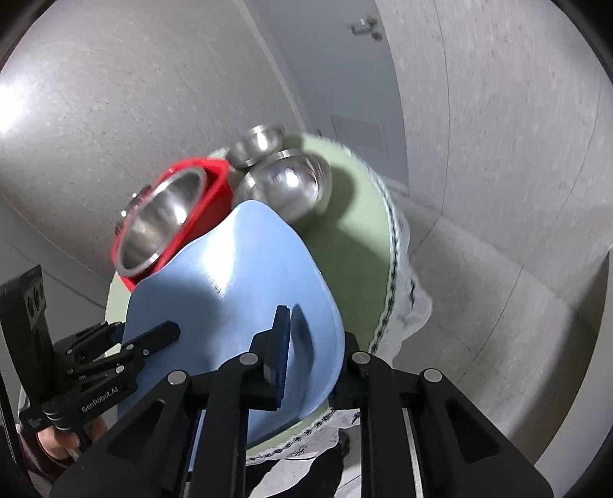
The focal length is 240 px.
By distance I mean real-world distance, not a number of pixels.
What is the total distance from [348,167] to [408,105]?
83.2 centimetres

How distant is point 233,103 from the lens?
1.234 metres

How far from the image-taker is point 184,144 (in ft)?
3.930

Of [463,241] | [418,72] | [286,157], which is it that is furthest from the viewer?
[463,241]

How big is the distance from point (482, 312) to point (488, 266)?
24.8 centimetres

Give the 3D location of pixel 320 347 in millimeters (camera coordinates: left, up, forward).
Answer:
(-7, -40, 97)

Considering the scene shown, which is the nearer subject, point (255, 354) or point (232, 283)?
point (255, 354)

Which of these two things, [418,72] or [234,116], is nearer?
[418,72]

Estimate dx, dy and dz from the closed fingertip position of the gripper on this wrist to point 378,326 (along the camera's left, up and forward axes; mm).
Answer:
(-62, -25, 58)

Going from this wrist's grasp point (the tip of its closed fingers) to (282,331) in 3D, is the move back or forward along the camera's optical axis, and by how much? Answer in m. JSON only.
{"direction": "back", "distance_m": 0.032}

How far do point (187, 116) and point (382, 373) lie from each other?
5.005ft

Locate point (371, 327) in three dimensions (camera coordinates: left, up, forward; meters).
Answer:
(-0.057, -0.062, 0.189)

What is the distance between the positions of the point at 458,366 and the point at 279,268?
0.978m

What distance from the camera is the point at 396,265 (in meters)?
0.208

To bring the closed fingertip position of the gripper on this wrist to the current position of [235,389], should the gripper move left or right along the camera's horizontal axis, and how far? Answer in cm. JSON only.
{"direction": "left", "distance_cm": 2.2}

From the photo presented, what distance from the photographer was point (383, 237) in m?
0.225

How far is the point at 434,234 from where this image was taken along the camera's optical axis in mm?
1083

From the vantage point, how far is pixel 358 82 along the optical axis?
3.211ft

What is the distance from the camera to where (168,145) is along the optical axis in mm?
1134

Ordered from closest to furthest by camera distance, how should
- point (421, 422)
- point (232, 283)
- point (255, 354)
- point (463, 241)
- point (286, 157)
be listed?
point (421, 422) < point (255, 354) < point (232, 283) < point (286, 157) < point (463, 241)

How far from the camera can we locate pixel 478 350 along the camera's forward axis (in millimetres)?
721

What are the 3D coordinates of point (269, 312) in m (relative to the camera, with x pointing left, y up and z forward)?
(0.022, -0.038, 0.150)

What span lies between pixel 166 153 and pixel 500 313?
76.94 inches

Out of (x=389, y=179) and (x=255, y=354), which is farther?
(x=389, y=179)

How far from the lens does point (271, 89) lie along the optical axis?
1.324 meters

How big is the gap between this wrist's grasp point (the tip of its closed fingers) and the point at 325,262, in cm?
11.6

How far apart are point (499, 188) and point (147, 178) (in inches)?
72.19
